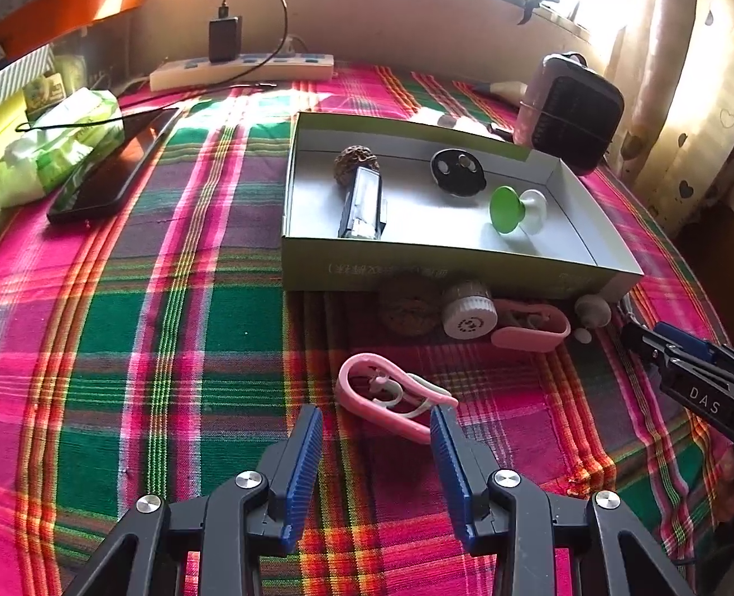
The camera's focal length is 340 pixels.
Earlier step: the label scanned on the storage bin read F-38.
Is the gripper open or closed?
open
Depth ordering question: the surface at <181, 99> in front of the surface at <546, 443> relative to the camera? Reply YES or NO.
NO
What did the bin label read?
F-38
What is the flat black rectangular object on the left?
a smartphone
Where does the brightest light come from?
the top right
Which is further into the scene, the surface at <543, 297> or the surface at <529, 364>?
the surface at <543, 297>
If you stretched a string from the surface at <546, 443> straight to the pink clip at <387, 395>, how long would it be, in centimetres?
8.4 cm
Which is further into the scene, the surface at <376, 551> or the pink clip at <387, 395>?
the pink clip at <387, 395>
